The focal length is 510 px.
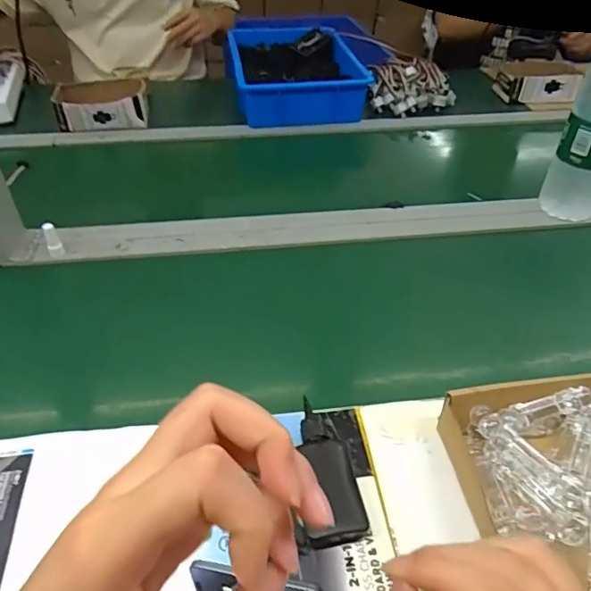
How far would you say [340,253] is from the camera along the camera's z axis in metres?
1.009

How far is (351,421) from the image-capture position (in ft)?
1.756

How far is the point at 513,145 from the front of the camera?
56.02 inches

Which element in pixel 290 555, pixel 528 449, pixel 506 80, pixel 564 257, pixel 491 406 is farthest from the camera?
pixel 506 80

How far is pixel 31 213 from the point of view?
1.007 meters

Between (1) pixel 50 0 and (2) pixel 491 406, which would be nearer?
(2) pixel 491 406

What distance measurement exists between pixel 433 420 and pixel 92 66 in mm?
1352

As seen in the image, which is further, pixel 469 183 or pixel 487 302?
pixel 469 183

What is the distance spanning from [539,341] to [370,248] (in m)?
0.374

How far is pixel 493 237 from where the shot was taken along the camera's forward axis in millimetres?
911

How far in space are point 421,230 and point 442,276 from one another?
0.172 meters

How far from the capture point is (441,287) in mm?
1015

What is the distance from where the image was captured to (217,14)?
4.255ft

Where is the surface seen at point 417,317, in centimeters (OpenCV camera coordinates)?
(24.9, 4.5, 104.7)

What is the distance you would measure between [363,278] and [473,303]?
0.221 meters

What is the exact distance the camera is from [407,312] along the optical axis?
41.20 inches

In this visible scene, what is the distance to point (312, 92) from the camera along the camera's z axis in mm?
1044

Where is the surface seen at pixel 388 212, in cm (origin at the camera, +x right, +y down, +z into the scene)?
(15.4, -13.8, 84.9)

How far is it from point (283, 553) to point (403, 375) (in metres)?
0.936

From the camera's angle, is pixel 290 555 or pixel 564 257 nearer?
pixel 290 555

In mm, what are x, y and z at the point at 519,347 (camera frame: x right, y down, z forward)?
(445, 104, 1021)

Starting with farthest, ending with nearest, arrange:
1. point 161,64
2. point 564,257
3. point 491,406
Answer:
point 161,64 → point 564,257 → point 491,406

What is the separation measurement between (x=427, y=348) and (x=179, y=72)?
3.326 ft
